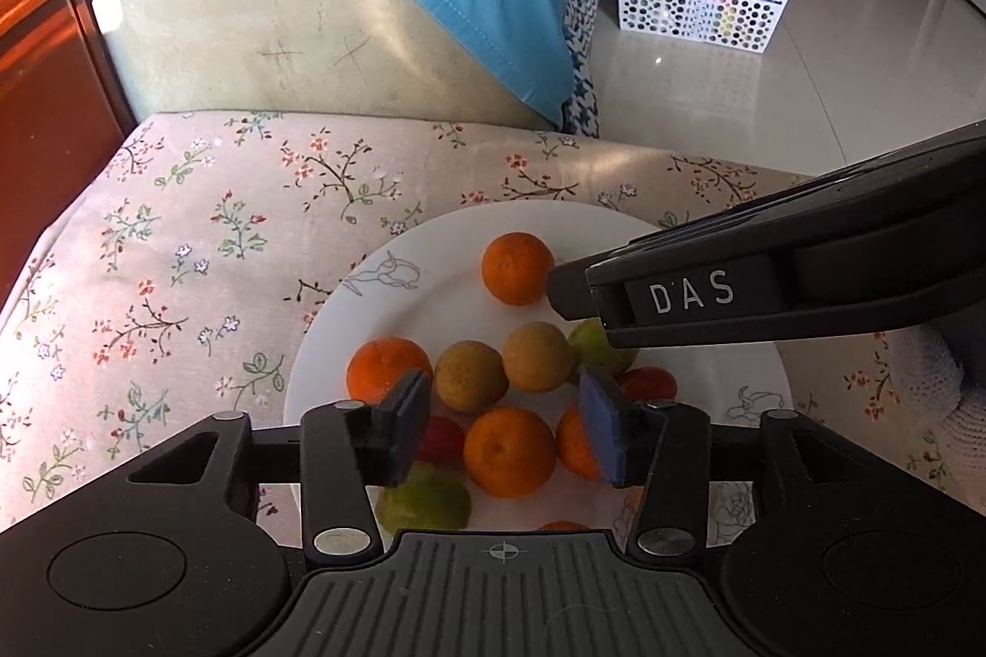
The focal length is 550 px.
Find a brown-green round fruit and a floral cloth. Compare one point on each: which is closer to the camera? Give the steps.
Brown-green round fruit: at (469, 371), depth ≈ 19.8 cm
Floral cloth: at (164, 305), depth ≈ 24.3 cm
Compare the depths: 19.8 < 24.3
Answer: brown-green round fruit
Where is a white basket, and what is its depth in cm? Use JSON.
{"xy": [704, 10], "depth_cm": 103.8}
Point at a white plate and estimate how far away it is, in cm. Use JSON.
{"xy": [420, 288], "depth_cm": 24.1}
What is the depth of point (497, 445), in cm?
17.9
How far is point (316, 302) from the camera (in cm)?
24.7
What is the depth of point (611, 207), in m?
0.286
